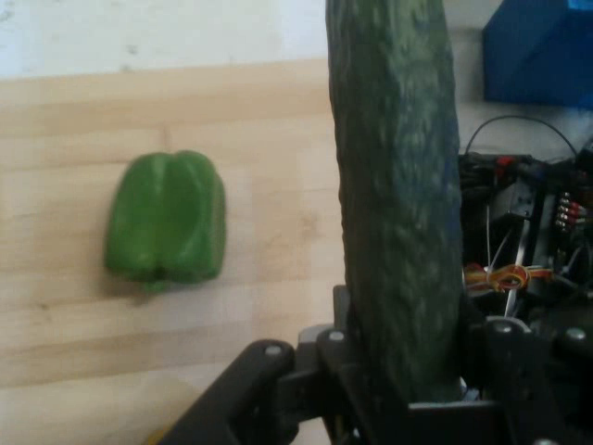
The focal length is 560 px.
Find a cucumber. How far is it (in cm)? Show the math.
Position in the image: (392, 82)
Opposite edges: (341, 204), (459, 194)
Apparent size = sqrt((459 - 341)**2 + (204 - 194)**2) = 118 px
Actual size ~ 3.1 cm
Depth = focal length * actual size / apparent size = 560 * 3.1 / 118 = 14.7 cm
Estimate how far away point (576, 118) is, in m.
1.038
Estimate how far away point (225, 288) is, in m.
0.381
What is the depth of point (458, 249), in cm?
14.9
